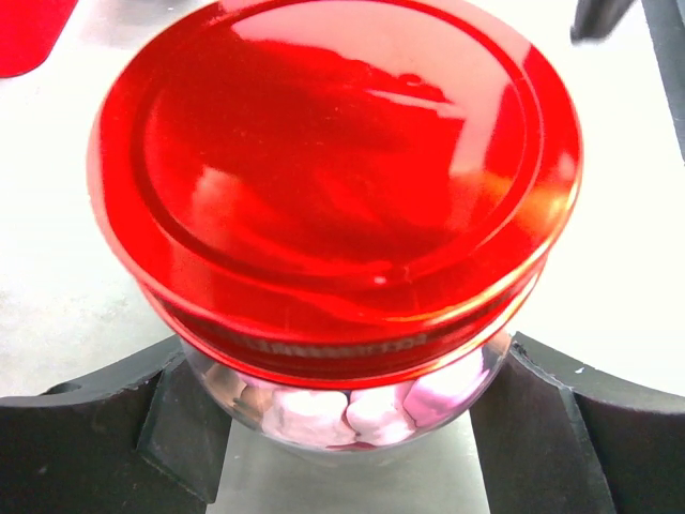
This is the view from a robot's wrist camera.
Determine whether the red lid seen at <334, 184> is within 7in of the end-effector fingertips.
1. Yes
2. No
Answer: 1.
